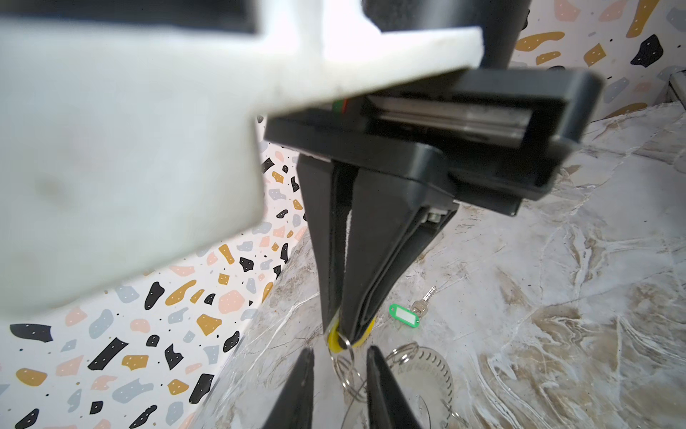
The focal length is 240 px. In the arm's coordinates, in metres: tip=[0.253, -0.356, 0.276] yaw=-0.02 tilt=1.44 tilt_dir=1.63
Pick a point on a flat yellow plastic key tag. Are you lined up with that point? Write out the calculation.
Flat yellow plastic key tag: at (333, 340)
Going straight down, the gripper lands: below the picture
Error right in the picture ≈ -0.003 m
Error up in the picture ≈ 0.013 m
Picture right, in the arm's axes = (cos(yaw), sin(yaw)) = (cos(-0.02), sin(-0.02)) = (1.000, -0.020)
Picture up, in the arm's axes = (-sin(yaw), cos(yaw)) = (0.020, 1.000)
Move = error right * picture right + error up * picture up = -0.003 * (1.000, -0.020) + 0.013 * (0.020, 1.000) = (-0.003, 0.013) m
Goal = tip + move = (0.253, -0.356) + (-0.003, 0.013) = (0.250, -0.343) m
Length of the move = sqrt((-0.003)^2 + 0.013^2) = 0.013 m
Lined up (within 0.02 m)? 0.013 < 0.02, so yes
